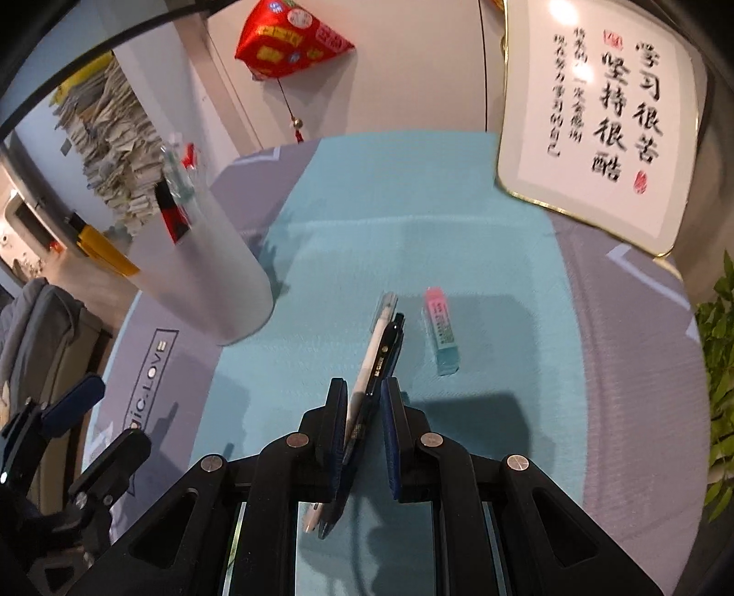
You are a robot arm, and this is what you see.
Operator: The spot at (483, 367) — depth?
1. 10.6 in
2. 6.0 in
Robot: 2. 6.0 in
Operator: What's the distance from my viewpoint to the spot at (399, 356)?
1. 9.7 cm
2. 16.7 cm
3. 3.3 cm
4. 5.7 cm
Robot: 2. 16.7 cm
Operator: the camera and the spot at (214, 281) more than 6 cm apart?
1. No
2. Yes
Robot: 2. Yes
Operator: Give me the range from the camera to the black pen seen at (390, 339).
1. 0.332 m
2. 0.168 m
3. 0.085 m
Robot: 2. 0.168 m
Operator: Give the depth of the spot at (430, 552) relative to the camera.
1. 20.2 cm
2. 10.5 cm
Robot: 2. 10.5 cm
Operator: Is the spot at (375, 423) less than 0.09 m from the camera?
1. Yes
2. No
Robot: 2. No
